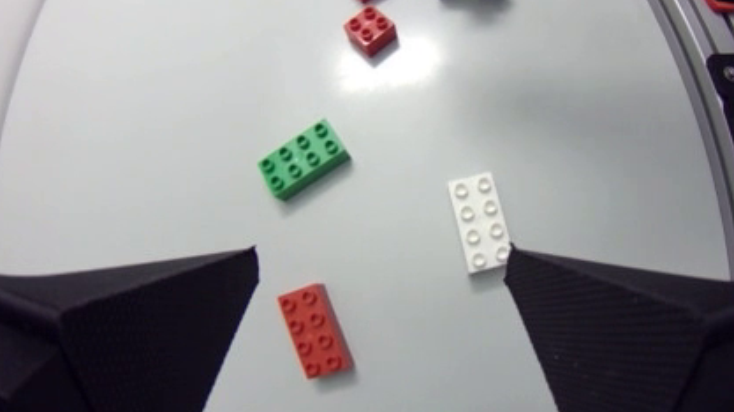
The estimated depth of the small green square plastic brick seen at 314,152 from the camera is 285 millimetres.
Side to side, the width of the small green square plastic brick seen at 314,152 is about 36 millimetres.
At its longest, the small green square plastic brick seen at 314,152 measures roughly 62 millimetres.
